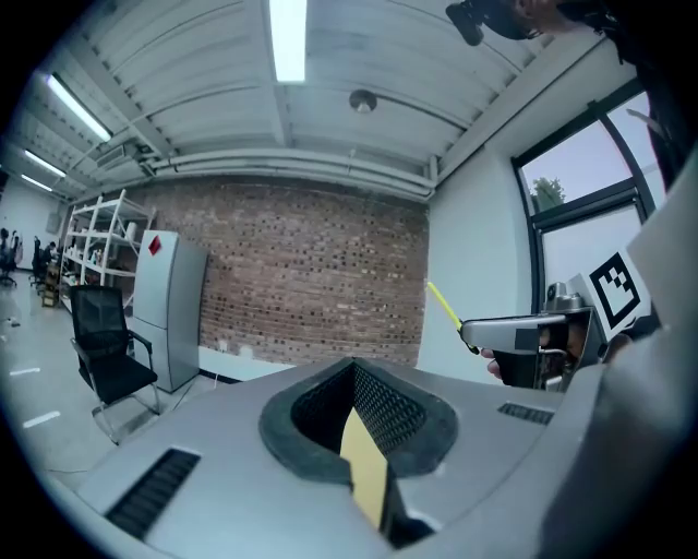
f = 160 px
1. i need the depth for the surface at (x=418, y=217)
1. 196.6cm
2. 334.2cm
1. 196.6cm
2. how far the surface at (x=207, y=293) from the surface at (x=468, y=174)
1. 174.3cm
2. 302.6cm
2. 302.6cm
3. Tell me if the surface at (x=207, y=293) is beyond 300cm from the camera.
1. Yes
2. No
2. No
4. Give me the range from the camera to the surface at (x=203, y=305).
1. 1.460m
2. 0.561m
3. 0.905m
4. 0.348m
1. 1.460m
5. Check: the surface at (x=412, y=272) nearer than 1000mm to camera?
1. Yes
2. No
2. No
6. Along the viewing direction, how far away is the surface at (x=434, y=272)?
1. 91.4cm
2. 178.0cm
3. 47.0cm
2. 178.0cm
